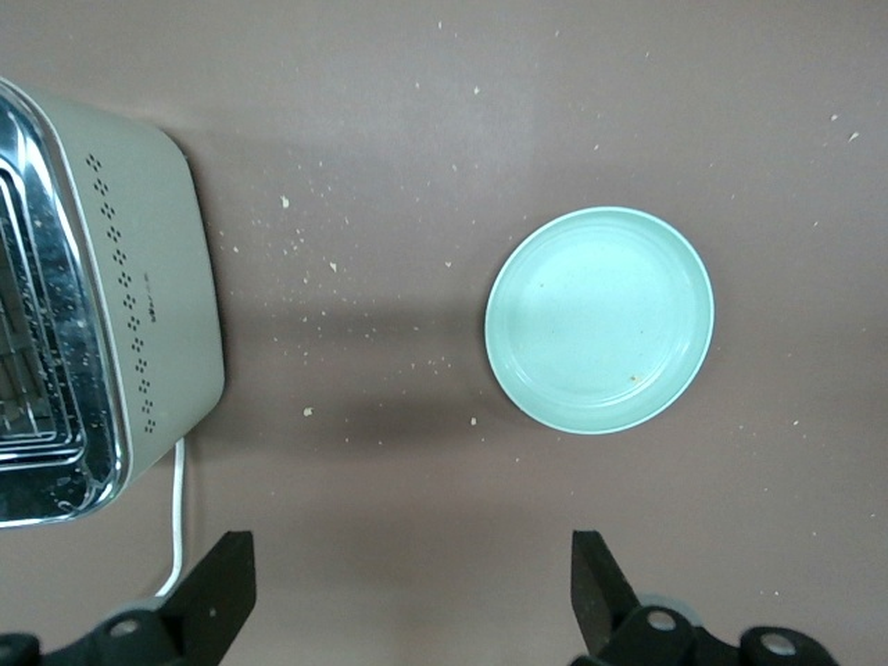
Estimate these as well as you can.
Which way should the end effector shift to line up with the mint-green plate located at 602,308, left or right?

Right

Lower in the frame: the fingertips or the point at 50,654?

The point at 50,654

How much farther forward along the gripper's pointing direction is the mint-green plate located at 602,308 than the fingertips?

31.8 cm

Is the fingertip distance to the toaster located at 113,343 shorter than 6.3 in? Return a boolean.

False

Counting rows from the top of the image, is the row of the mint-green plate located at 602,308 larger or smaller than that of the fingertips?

Smaller

